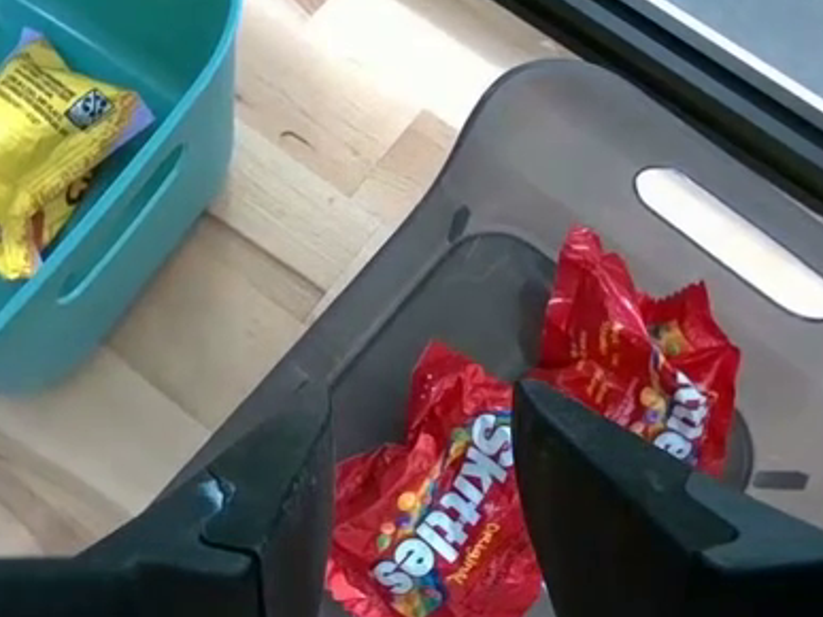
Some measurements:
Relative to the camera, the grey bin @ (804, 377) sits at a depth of 191 mm.
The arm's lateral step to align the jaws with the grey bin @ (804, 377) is 109 mm right.
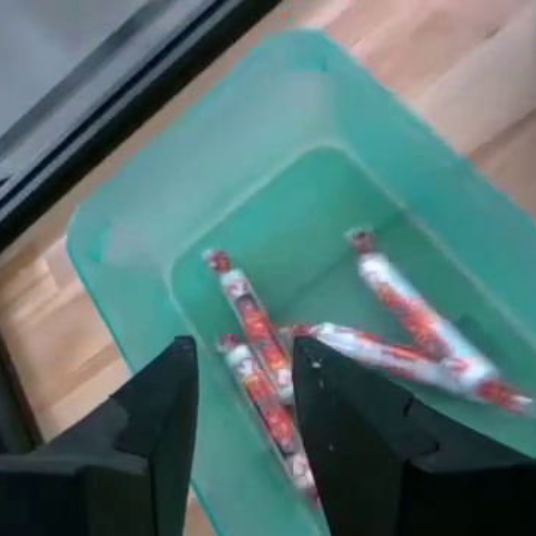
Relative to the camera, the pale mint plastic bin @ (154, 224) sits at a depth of 229 mm.
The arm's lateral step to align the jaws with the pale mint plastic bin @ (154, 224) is 33 mm left.
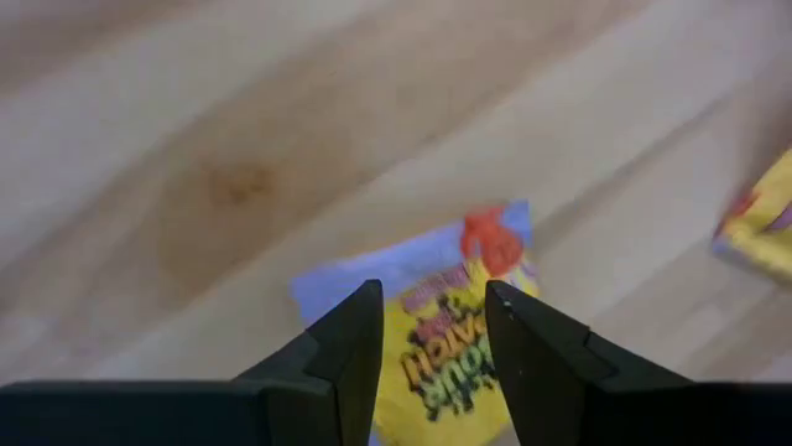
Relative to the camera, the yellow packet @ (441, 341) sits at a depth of 134 mm.
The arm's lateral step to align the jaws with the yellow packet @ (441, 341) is 4 mm right.
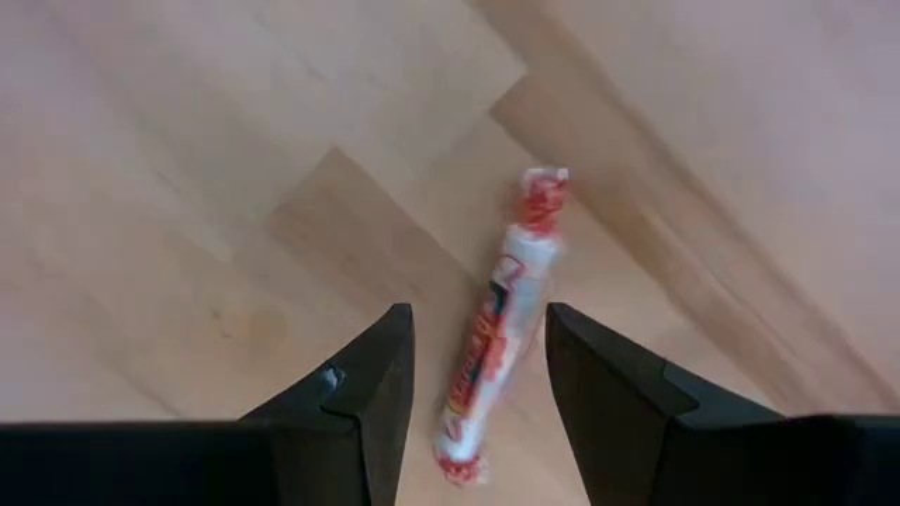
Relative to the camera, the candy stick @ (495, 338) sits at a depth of 116 mm.
